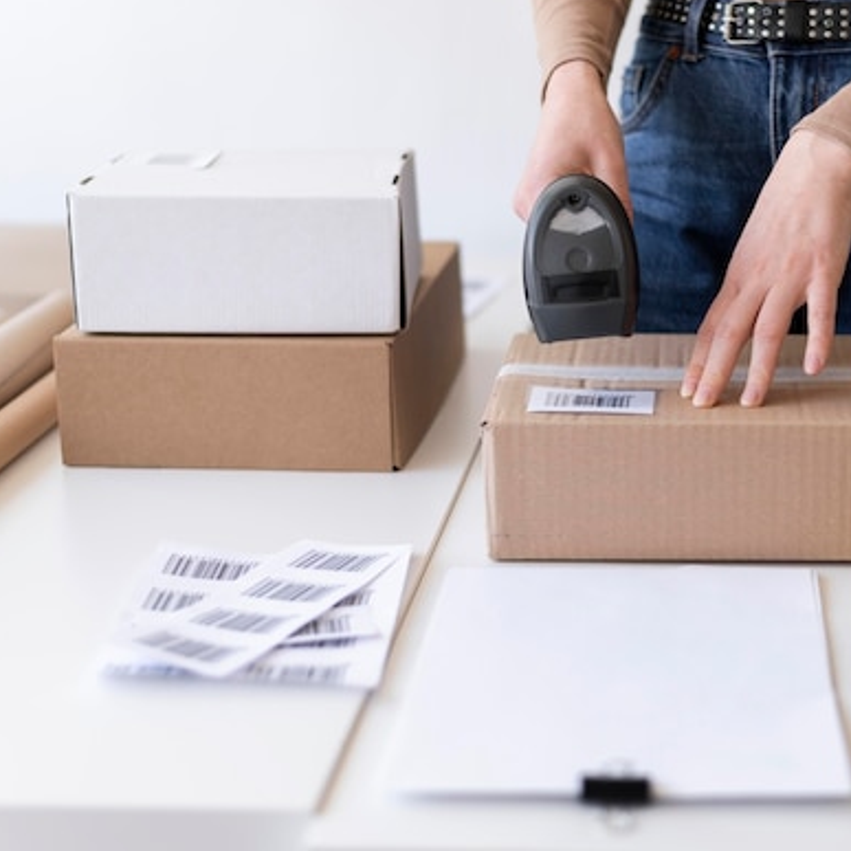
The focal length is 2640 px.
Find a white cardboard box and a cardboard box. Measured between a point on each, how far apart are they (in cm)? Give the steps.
White cardboard box: pixel (245, 245), depth ≈ 165.2 cm
Cardboard box: pixel (748, 462), depth ≈ 146.9 cm
Difference across the image ≈ 33.4 cm
Depth difference = 165.2 - 146.9 = 18.3 cm
Distance = √(difference across the image² + depth difference²) = √(33.4² + 18.3²) = 38.1 cm
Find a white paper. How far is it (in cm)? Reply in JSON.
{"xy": [623, 684], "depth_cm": 133.1}
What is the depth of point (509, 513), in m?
1.48
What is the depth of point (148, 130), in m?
2.87
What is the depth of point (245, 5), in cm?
280.7
